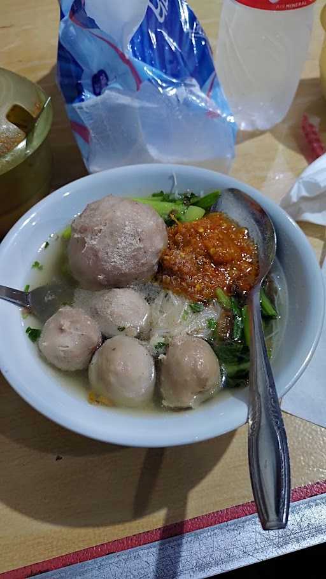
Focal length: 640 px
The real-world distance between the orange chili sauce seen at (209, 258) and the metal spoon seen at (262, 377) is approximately 9.9 cm.
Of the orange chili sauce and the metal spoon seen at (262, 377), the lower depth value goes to the metal spoon.
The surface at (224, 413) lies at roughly 33.3 cm from the camera.
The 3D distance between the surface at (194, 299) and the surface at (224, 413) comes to 9.1 cm.
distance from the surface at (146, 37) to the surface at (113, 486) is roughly 30.3 cm
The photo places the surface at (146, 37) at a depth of 45.3 cm.
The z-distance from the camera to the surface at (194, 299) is 40.2 cm.
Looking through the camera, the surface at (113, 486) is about 36.3 cm away.
